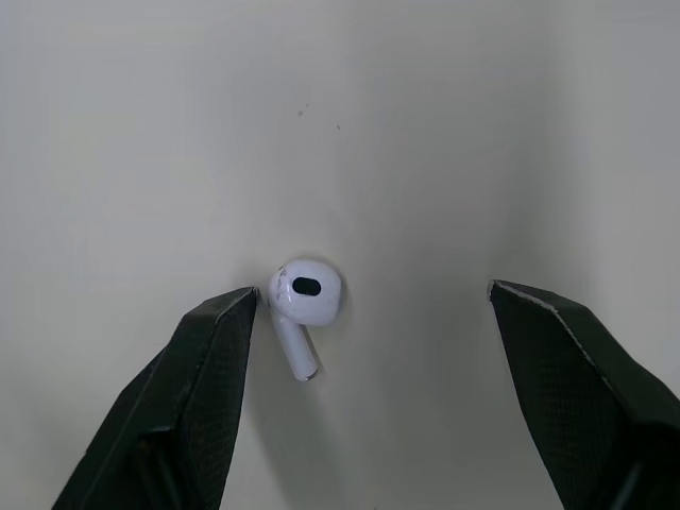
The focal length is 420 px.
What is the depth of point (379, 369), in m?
0.108
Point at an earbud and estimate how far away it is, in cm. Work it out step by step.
Position in the image: (305, 289)
Endpoints: (284, 351), (316, 262)
Size in pixels = sqrt((316 - 284)**2 + (351 - 262)**2) = 95 px
True size ~ 2.4 cm
Depth = focal length * true size / size in pixels = 420 * 2.4 / 95 = 10.6 cm
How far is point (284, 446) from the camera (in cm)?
11.3
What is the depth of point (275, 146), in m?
0.098
